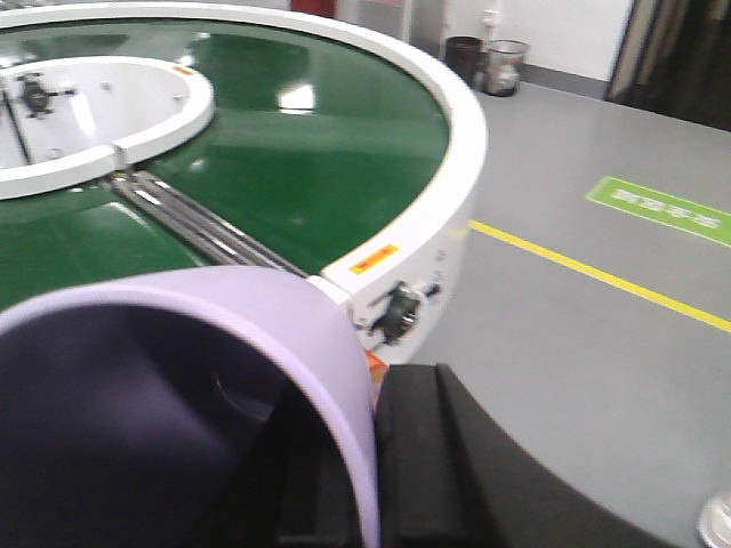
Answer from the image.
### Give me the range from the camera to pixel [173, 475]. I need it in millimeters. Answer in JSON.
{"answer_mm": 154}

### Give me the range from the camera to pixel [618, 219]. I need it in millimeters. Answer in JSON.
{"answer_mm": 2348}

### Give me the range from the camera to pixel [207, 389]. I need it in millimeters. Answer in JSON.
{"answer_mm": 177}

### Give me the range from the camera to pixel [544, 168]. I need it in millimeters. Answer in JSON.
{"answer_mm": 2701}

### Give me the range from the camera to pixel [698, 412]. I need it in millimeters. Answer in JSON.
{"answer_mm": 1563}

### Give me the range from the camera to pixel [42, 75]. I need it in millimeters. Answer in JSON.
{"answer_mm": 1321}

